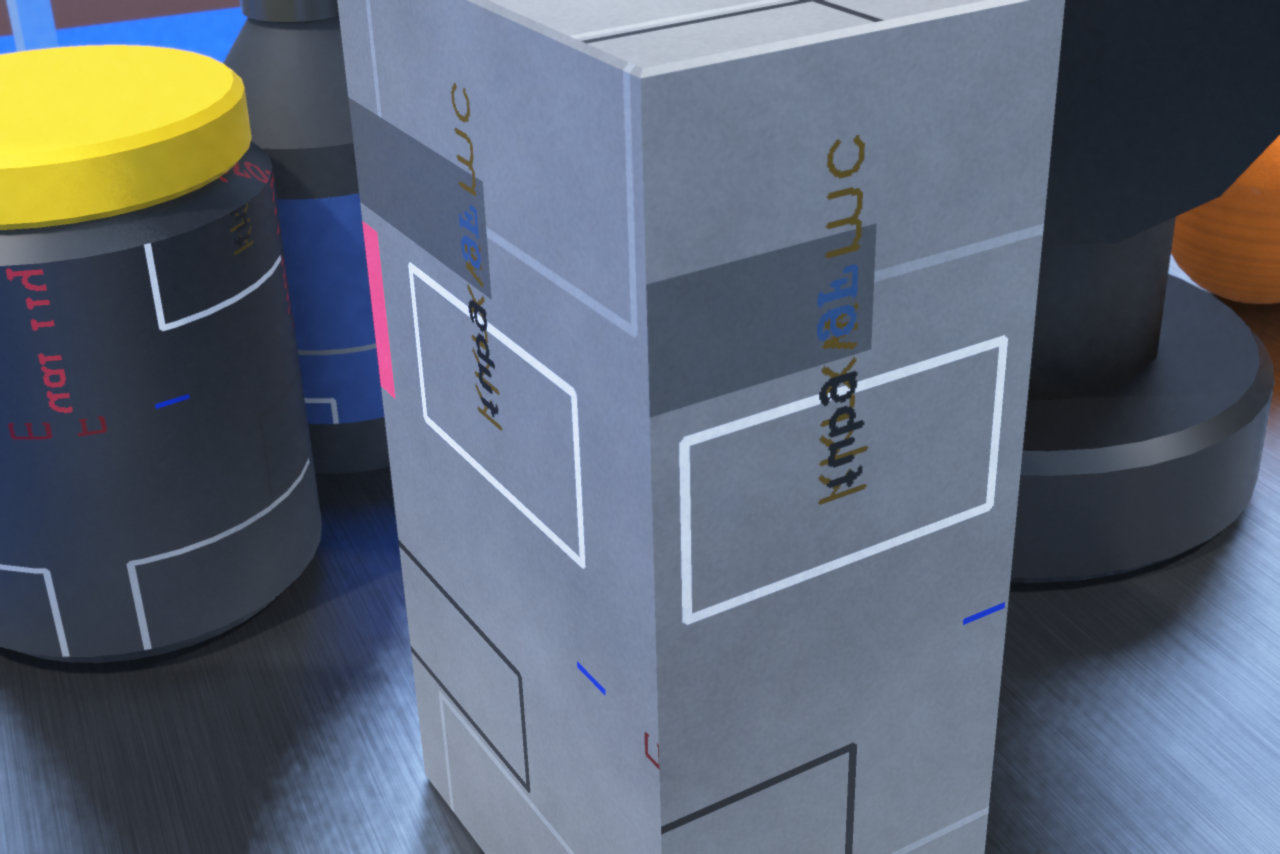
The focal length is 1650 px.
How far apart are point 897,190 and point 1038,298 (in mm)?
178

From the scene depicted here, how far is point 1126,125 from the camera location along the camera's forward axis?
0.340 metres

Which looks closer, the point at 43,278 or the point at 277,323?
the point at 43,278

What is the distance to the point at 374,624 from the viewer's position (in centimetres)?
37.6

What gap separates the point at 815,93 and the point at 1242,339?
0.837 feet

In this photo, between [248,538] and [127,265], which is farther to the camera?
[248,538]

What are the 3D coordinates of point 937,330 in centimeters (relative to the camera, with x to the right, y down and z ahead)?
(4.0, -1.3, 22.3)

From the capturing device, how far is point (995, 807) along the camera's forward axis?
317mm

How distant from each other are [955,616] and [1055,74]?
82 millimetres

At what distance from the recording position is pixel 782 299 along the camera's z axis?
0.206m

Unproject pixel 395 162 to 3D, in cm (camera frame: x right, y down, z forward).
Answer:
(-3.7, -4.0, 25.3)

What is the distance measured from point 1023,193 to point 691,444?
2.26 inches

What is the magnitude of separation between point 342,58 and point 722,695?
229 millimetres

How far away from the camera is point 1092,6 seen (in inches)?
12.92

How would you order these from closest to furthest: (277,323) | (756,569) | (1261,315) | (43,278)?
(756,569) → (43,278) → (277,323) → (1261,315)

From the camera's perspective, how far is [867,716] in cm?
24.8

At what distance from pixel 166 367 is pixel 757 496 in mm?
163

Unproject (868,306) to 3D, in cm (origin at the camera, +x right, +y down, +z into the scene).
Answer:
(3.0, -1.6, 21.4)

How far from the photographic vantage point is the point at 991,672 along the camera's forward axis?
0.259 meters

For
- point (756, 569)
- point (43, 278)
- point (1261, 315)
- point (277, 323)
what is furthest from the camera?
point (1261, 315)

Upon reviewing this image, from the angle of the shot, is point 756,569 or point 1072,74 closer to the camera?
point 756,569

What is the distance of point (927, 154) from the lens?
8.23 inches

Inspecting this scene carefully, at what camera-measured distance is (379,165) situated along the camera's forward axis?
25.9 cm
